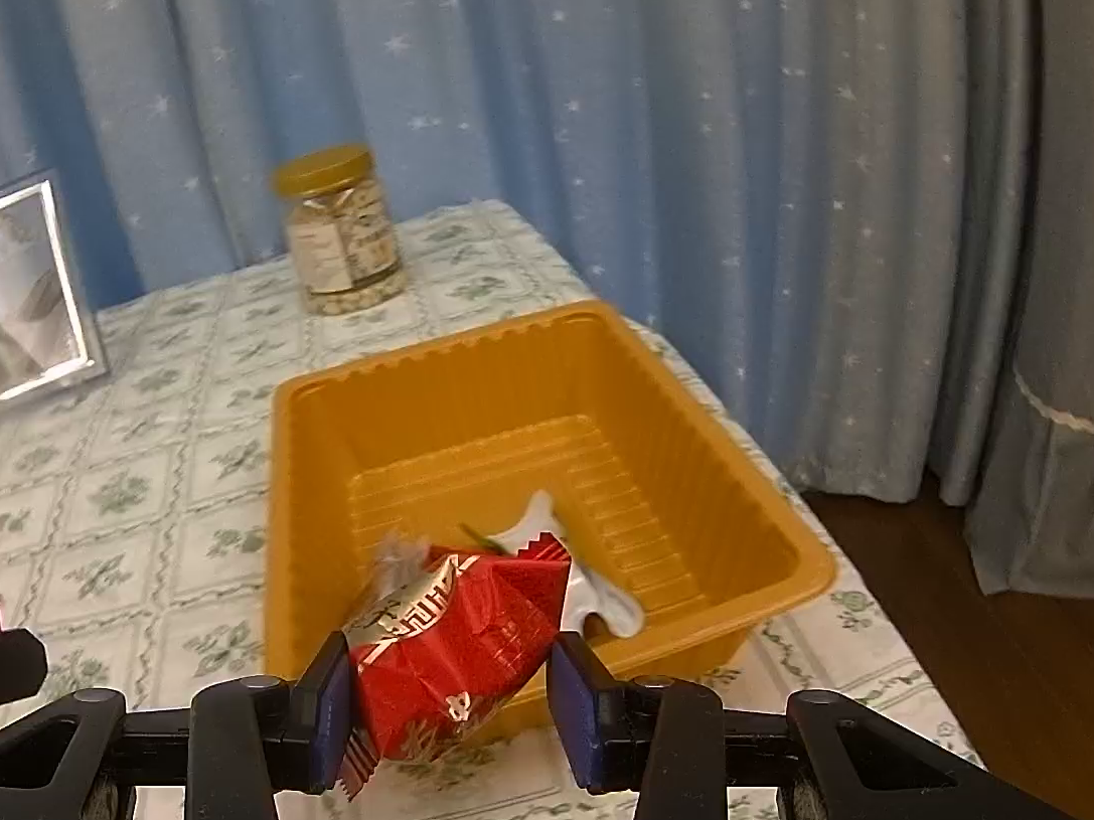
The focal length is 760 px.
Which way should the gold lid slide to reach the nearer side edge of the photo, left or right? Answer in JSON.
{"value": "left"}
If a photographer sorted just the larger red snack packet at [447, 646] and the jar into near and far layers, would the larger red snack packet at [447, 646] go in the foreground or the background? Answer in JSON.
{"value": "the foreground"}
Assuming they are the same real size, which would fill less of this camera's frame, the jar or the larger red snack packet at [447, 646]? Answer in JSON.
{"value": "the jar"}
